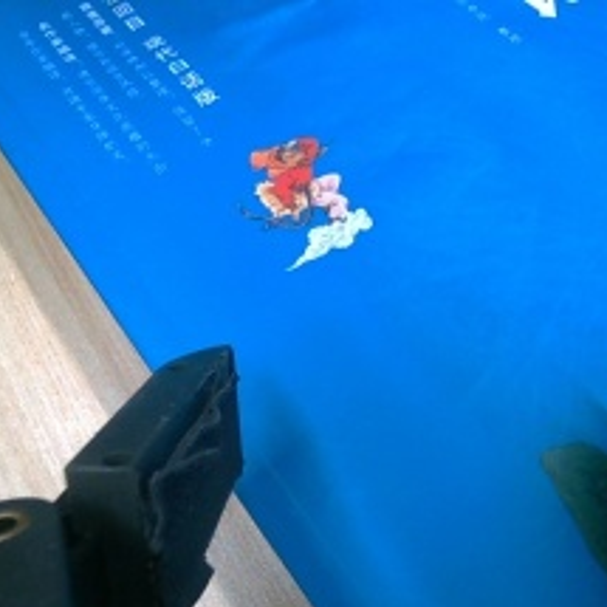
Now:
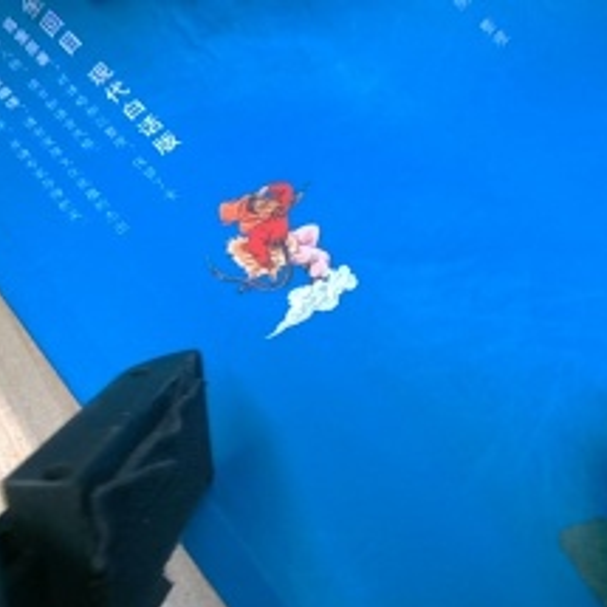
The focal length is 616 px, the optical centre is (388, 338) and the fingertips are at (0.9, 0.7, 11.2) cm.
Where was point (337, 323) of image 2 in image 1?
[352, 258]
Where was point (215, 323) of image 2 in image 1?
[241, 257]
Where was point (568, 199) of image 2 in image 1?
[566, 155]
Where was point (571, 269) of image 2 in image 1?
[565, 221]
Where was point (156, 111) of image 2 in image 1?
[198, 69]
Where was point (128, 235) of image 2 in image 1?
[165, 175]
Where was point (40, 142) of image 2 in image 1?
[91, 90]
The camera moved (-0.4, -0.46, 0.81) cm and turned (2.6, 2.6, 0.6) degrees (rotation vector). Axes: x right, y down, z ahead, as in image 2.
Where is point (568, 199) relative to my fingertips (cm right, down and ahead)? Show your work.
Same point in image 1: (566, 155)
Lens distortion: small
Without the rotation = (566, 155) rotated by (-2.6, -2.6, -0.6) degrees = (532, 185)
Shift in x = 532 − 568 = -36 px
Pixels from centre = 532 − 388 = 144 px
Depth = (focal length × move right − pixels from centre × move ahead) / shift = (616 × (-0.4) − 144 × 0.81) / (-36) = (-246.4 − 116.64) / (-36) = -363.04 / (-36) = 10.1 cm
Right of the camera = (x − centre x) × depth / focal length = (568 − 388) × 10.1 / 616 = 3.0 cm
Down from the camera = (y − centre y) × depth / focal length = (199 − 338) × 10.1 / 616 = -2.3 cm
From the fingertips = (right, down, depth) − fingertips = (3.0, -2.3, 10.1) − (0.9, 0.7, 11.2) = (2.1, -3.0, -1.1) cm
Would closing now pinch that exact spot? no
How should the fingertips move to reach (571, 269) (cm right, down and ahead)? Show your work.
Same point in image 1: (565, 221)
Lens distortion: small
Without the rotation = (565, 221) rotated by (-2.6, -2.6, -0.6) degrees = (533, 249)
Shift in x = 533 − 571 = -38 px
Pixels from centre = 533 − 388 = 145 px
Depth = (focal length × move right − pixels from centre × move ahead) / shift = (616 × (-0.4) − 145 × 0.81) / (-38) = (-246.4 − 117.45) / (-38) = -363.85 / (-38) = 9.6 cm
Right of the camera = (x − centre x) × depth / focal length = (571 − 388) × 9.6 / 616 = 2.9 cm
Down from the camera = (y − centre y) × depth / focal length = (269 − 338) × 9.6 / 616 = -1.1 cm
From the fingertips = (right, down, depth) − fingertips = (2.9, -1.1, 9.6) − (0.9, 0.7, 11.2) = (2.0, -1.8, -1.6) cm
Would closing now pinch that exact spot? no
